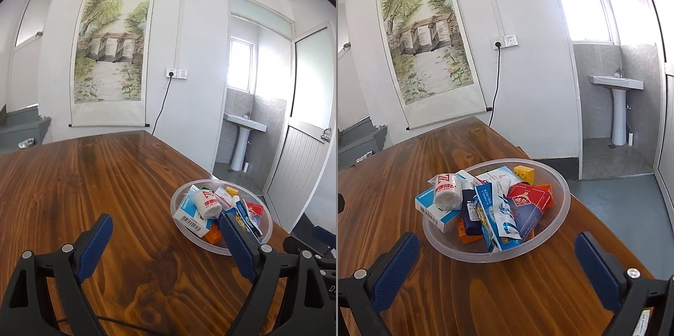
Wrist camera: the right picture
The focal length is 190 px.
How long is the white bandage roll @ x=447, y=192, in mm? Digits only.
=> 53
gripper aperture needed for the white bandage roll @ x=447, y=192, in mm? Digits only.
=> 36
